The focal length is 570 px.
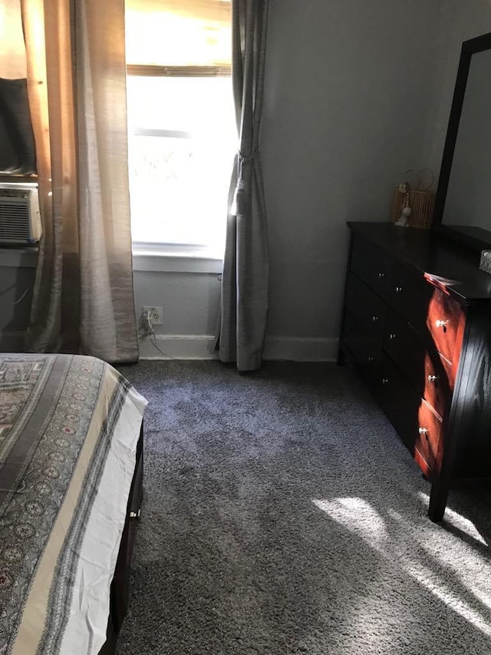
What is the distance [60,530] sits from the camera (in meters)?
1.12

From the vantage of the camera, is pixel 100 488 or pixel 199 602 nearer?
pixel 100 488

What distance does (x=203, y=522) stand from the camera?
1994 mm

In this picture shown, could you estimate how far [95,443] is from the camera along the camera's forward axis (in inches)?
56.9

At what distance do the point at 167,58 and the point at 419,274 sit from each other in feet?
5.41

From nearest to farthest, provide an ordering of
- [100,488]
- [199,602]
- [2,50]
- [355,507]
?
1. [100,488]
2. [199,602]
3. [355,507]
4. [2,50]

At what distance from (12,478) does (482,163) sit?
2238mm

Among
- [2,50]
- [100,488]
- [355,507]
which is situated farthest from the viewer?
[2,50]

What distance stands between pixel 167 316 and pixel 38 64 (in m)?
1.40

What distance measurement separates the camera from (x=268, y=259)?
10.1 ft

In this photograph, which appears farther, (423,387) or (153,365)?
(153,365)

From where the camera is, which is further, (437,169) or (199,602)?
(437,169)

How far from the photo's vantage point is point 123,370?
3.08m

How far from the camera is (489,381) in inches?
74.8

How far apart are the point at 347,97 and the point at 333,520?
208cm

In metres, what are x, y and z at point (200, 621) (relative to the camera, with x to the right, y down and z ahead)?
(-0.13, 0.83, 1.61)

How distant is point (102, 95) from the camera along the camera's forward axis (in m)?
2.70

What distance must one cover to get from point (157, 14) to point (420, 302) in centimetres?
185

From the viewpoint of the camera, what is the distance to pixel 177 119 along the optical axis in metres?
2.95

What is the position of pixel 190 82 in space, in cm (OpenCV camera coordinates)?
(-28, -124, 288)

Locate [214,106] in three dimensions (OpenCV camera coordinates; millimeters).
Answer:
(-160, -1139, 2930)

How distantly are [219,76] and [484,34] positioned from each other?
1.22m

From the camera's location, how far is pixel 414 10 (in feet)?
9.25
